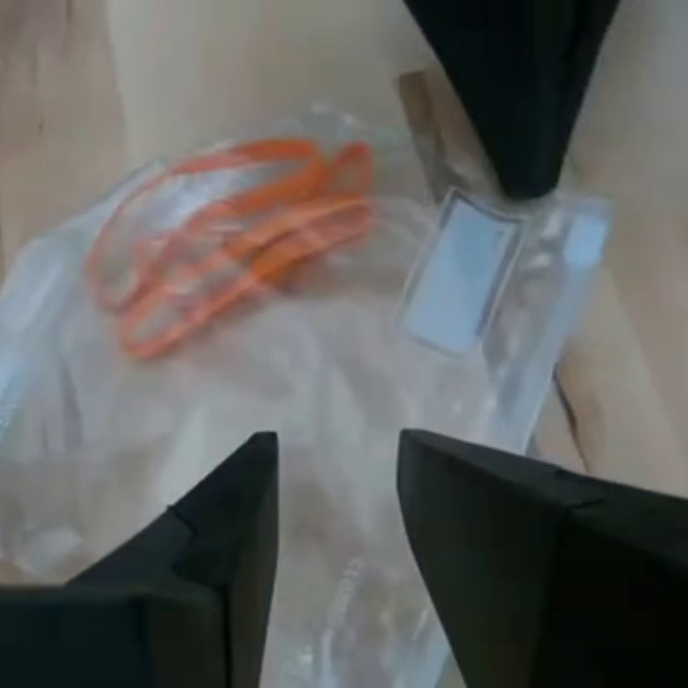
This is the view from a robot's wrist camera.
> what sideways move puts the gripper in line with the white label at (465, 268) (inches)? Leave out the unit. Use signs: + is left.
-1.7
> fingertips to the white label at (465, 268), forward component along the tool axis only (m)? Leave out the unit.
0.086
